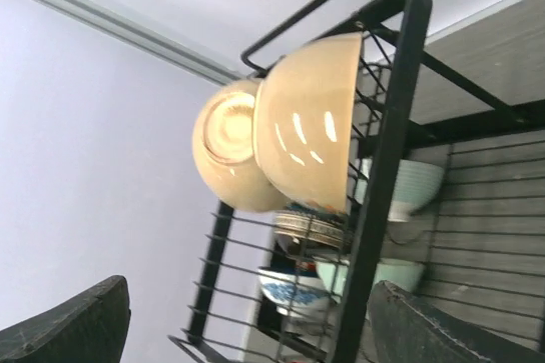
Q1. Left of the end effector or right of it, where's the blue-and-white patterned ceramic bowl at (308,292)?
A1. right

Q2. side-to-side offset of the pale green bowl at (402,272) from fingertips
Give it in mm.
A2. right by 150 mm

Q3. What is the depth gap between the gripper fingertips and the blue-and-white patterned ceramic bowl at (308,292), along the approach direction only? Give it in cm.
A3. roughly 20.9 cm

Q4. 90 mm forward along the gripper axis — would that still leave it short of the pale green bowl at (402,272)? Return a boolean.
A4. true

